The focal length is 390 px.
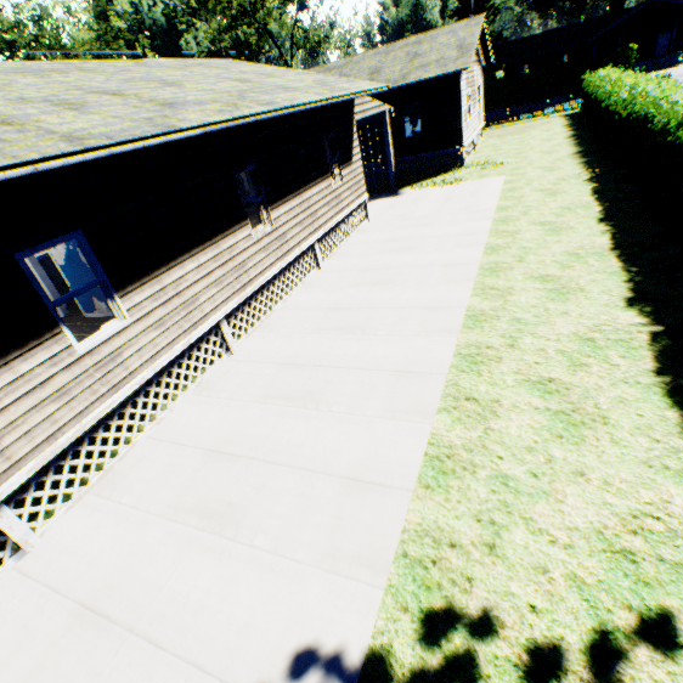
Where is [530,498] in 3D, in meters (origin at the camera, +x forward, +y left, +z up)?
(4.54, -2.21, -1.85)

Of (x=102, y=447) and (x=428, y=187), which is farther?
(x=428, y=187)

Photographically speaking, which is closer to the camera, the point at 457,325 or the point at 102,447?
the point at 102,447

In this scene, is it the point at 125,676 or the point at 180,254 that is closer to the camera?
the point at 125,676

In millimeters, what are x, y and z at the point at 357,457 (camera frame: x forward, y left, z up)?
(5586, -237, -1696)

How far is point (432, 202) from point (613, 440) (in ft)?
46.6

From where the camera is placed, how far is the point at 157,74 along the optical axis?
10352 millimetres

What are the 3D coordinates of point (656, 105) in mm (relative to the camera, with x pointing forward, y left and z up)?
(13170, -10135, 7566)

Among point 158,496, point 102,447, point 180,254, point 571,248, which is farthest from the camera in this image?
point 571,248

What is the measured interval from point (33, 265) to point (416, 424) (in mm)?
10726

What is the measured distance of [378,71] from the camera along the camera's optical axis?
2243cm

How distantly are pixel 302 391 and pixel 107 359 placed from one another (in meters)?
3.31

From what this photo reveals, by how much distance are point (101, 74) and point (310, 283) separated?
7.06m

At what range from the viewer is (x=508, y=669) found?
3235 millimetres

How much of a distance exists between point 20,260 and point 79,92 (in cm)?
417

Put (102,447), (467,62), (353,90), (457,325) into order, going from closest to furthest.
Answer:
1. (102,447)
2. (457,325)
3. (353,90)
4. (467,62)

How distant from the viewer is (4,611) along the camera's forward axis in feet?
14.9

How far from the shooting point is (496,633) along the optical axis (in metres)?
3.47

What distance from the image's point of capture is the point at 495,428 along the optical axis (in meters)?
5.57

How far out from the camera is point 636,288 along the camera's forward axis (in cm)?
800

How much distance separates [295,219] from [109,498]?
333 inches

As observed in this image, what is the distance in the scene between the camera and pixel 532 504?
447cm

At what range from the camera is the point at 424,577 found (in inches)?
157
